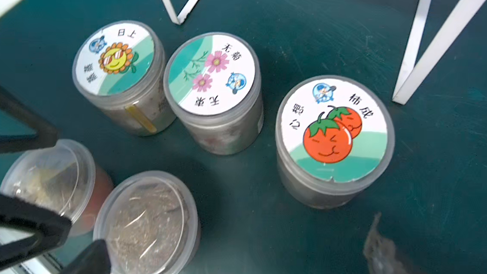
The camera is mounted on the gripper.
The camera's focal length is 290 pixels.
What's the actual width across the round tomato lid at [336, 135]? Roughly is fine.
80 millimeters

Quick one: depth of the round tomato lid at [336, 135]? Roughly is fine.
218 millimeters

